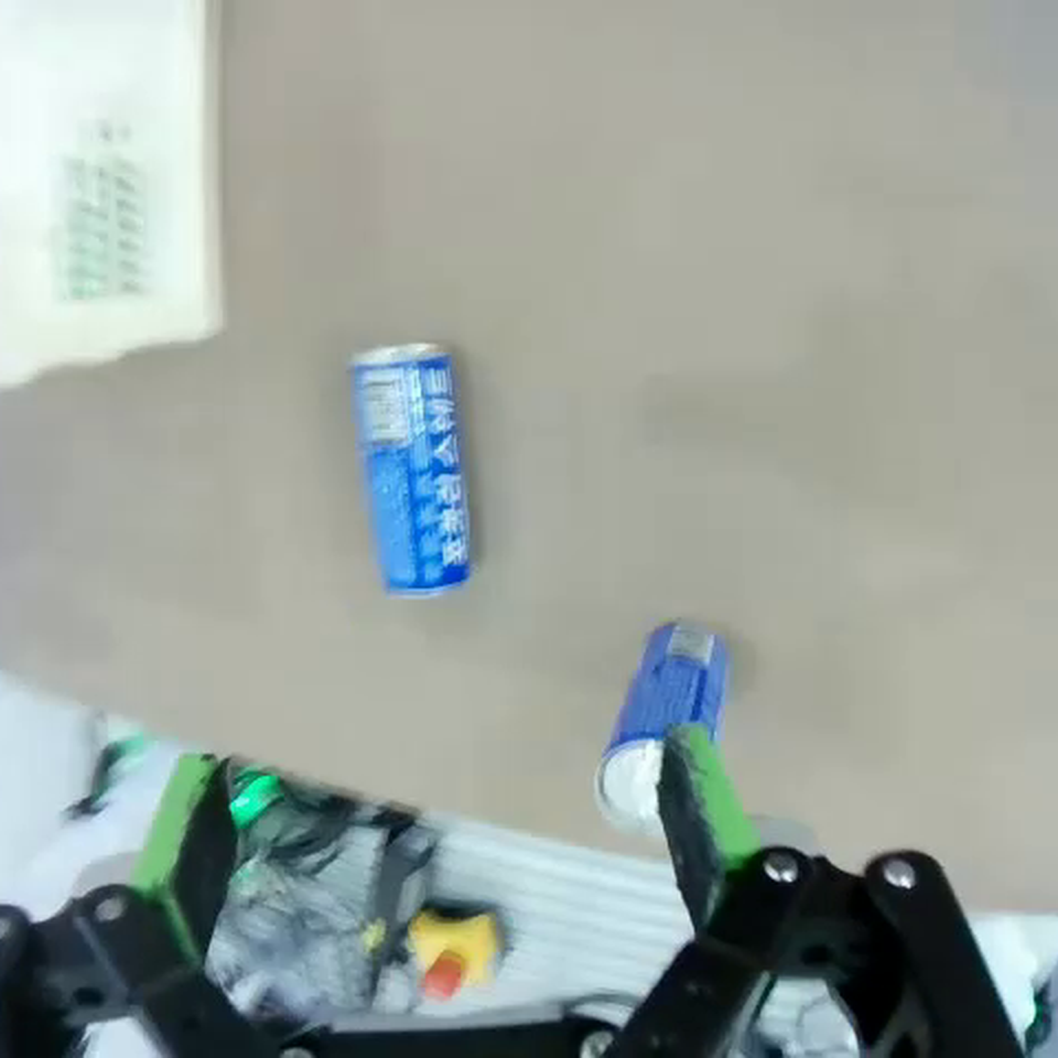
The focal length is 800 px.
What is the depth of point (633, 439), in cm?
42.0
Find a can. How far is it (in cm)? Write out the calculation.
Location: (404, 384)
Edges: (399, 347), (427, 594)
Size in the image = sqrt((427 - 399)^2 + (594 - 347)^2) = 249 px
Actual size: about 13.6 cm
Depth = focal length * actual size / size in the image = 800 * 13.6 / 249 = 43.7 cm
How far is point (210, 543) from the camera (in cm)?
55.1
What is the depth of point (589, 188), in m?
0.381
